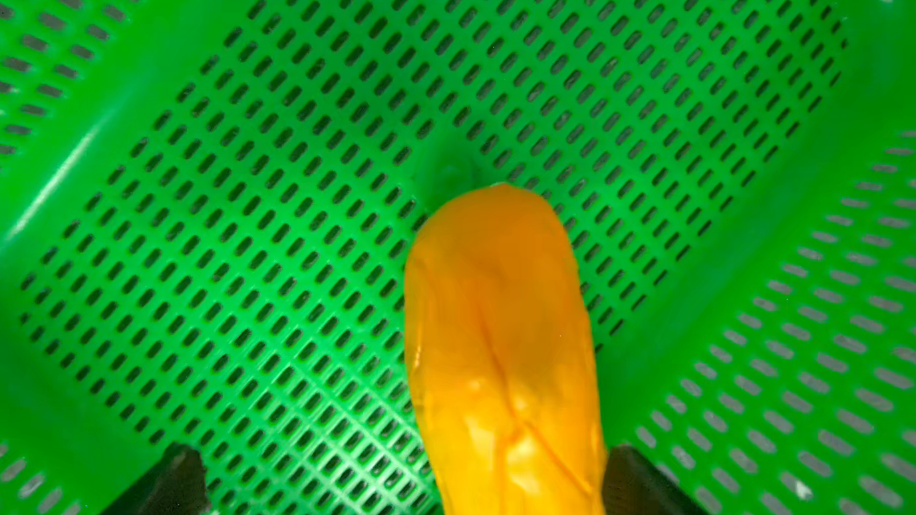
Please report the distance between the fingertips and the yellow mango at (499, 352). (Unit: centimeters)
3.1
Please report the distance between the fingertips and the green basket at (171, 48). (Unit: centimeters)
13.6
